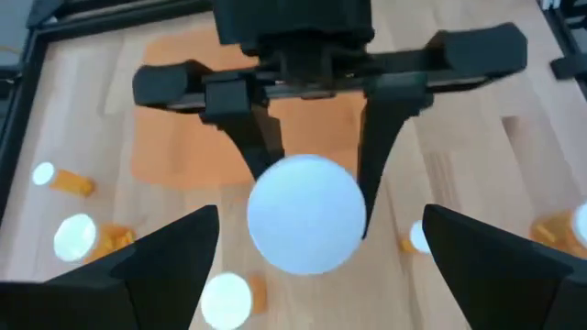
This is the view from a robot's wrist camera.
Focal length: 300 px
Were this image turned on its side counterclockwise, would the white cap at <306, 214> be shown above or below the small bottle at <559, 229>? below
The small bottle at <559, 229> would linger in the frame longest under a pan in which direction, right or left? right
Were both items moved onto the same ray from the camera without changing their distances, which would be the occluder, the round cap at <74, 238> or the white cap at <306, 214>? the white cap
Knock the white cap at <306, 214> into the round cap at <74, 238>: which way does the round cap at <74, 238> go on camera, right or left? left
